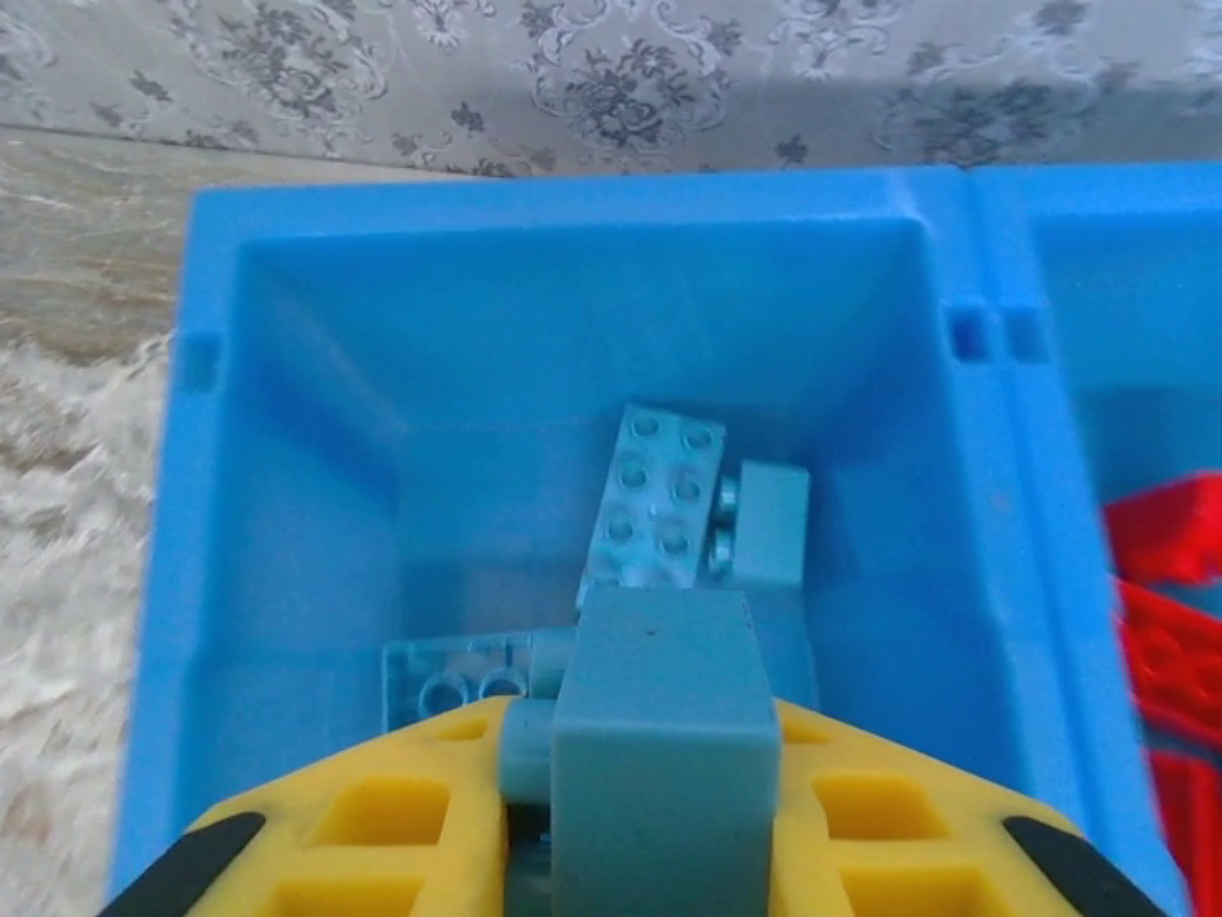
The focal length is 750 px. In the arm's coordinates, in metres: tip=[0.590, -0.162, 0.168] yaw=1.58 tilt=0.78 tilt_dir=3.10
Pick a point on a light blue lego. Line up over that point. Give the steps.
Light blue lego: pixel (659, 669)
Where the gripper would land: (630, 741)
Offset right in the picture ≈ 0.001 m
Offset up in the picture ≈ 0.007 m
Picture right, in the arm's axes = (cos(yaw), sin(yaw)) = (cos(1.58), sin(1.58)) = (-0.009, 1.000)
Picture up, in the arm's axes = (-sin(yaw), cos(yaw)) = (-1.000, -0.009)
Move = offset right × picture right + offset up × picture up = 0.001 × (-0.009, 1.000) + 0.007 × (-1.000, -0.009) = (-0.007, 0.001) m
Goal = tip + move = (0.590, -0.162) + (-0.007, 0.001) = (0.583, -0.161) m
Distance to move = √((-0.007)² + 0.001²) = 0.007 m
Lined up already (within 0.02 m)? 0.007 < 0.02, so yes
